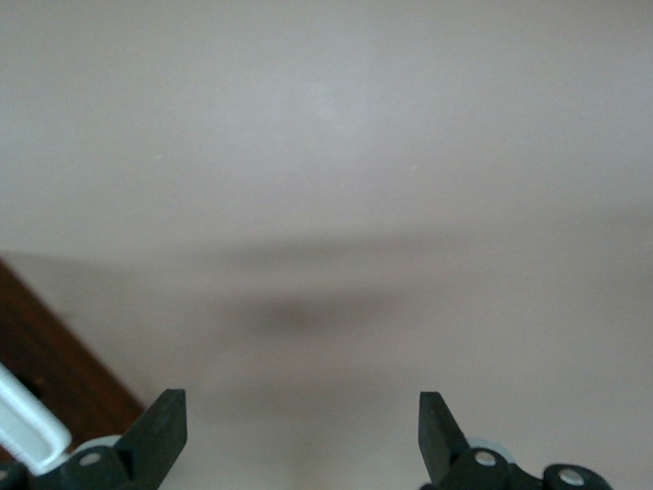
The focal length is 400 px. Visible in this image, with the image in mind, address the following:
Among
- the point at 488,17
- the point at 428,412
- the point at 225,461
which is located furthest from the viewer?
the point at 225,461

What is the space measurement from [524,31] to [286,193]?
1.155 ft

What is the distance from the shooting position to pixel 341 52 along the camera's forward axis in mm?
478

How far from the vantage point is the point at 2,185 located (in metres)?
0.512

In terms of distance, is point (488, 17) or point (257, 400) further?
point (257, 400)

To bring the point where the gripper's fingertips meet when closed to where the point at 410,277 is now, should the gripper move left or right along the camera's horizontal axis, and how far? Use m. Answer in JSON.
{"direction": "right", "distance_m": 0.126}

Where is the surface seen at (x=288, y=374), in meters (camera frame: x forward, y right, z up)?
(0.592, -0.062, -0.185)

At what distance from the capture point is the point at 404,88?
49.0 centimetres

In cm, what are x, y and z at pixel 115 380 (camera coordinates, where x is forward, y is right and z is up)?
(56.3, -30.6, -18.6)

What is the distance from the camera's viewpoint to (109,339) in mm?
576

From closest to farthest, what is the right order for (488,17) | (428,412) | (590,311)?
(428,412) → (488,17) → (590,311)

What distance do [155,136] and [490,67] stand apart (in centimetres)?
42.6

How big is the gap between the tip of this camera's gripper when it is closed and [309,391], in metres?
0.466

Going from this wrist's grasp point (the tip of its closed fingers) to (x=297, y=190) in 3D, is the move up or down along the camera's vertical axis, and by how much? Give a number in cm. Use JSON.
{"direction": "up", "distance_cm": 13.1}

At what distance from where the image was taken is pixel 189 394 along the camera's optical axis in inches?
23.63

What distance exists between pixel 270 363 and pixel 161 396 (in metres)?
0.470

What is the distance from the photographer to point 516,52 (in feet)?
1.577

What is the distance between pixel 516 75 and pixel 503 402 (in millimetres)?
469

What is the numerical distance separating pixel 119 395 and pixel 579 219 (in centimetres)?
67.9

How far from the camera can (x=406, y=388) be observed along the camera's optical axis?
601 millimetres

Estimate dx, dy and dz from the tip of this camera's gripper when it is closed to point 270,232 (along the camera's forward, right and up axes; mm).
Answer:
(371, -67, 77)

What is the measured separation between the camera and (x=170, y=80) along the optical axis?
1.585 feet

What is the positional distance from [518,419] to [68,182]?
0.733m

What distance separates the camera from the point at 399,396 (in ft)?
1.983

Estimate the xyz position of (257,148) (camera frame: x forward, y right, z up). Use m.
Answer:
(0.506, -0.092, 0.130)

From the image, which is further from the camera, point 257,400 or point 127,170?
point 257,400

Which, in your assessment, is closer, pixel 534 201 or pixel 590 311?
pixel 534 201
